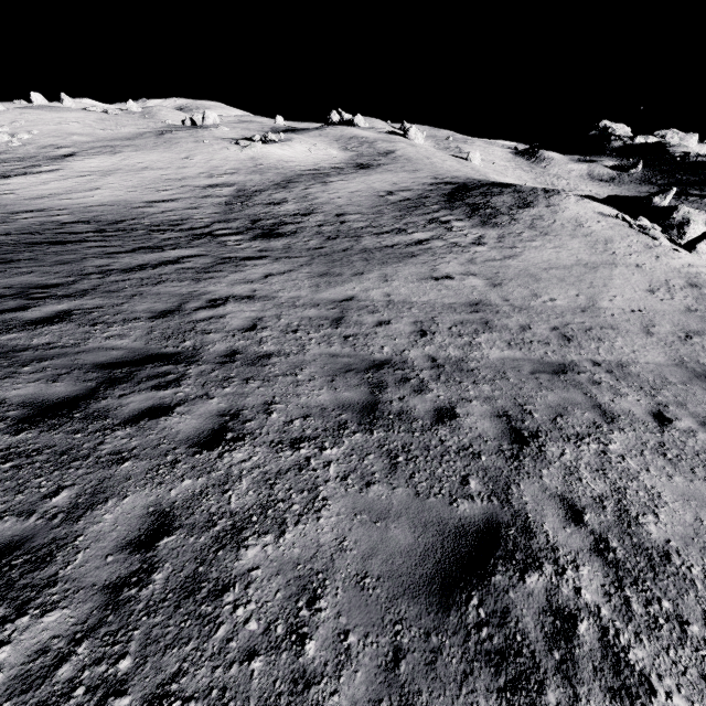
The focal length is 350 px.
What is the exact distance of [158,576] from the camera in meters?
2.66

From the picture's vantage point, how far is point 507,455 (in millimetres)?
4621

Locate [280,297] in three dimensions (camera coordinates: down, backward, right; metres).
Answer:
(-1.61, -10.22, -2.09)

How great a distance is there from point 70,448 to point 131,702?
2.78 meters

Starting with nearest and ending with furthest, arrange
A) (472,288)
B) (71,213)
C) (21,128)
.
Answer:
(472,288) < (71,213) < (21,128)

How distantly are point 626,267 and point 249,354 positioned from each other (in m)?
17.4

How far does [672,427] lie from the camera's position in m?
6.01

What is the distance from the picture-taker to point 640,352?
30.6ft

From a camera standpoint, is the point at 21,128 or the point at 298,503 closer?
the point at 298,503

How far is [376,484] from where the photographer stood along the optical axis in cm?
388

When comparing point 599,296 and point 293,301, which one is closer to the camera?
point 293,301

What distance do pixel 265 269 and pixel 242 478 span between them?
997cm

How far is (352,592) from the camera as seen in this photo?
2740mm

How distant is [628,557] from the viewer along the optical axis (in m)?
3.37

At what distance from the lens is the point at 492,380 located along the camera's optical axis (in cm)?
687

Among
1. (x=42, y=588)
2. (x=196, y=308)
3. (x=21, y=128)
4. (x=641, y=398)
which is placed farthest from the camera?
(x=21, y=128)

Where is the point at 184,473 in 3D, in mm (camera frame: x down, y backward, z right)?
(1256, -3672, -1750)

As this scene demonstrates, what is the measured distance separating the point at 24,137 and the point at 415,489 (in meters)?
48.2

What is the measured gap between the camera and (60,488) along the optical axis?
10.9 feet

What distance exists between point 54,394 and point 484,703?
580cm

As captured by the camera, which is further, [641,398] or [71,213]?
[71,213]

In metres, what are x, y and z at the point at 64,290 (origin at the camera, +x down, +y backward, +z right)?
(-1.61, -9.12, -7.45)

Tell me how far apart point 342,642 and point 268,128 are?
8734 centimetres
